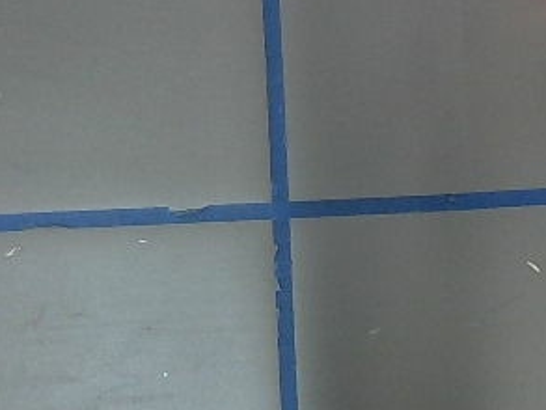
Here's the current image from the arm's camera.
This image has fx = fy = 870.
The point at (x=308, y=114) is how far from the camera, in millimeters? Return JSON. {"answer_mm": 507}
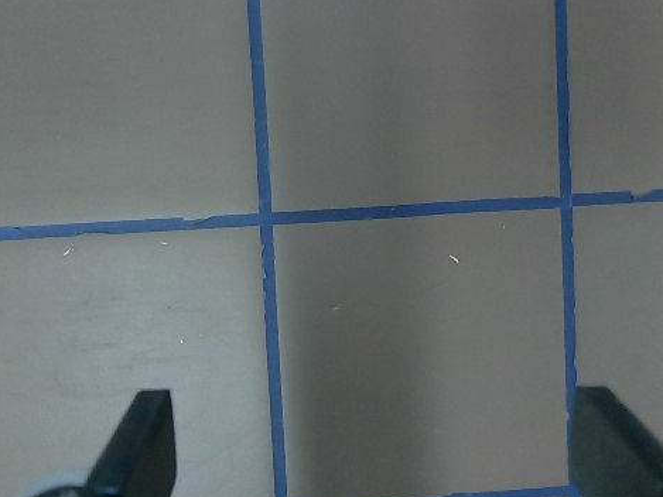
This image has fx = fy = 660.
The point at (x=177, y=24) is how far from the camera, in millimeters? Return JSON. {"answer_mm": 502}
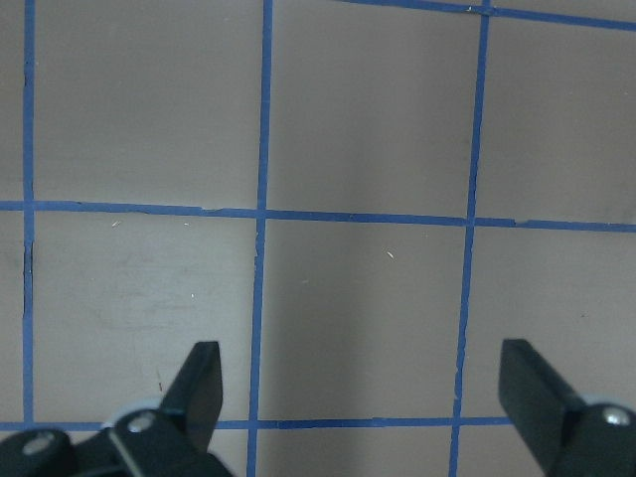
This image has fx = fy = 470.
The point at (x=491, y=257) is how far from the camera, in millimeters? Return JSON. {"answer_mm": 546}
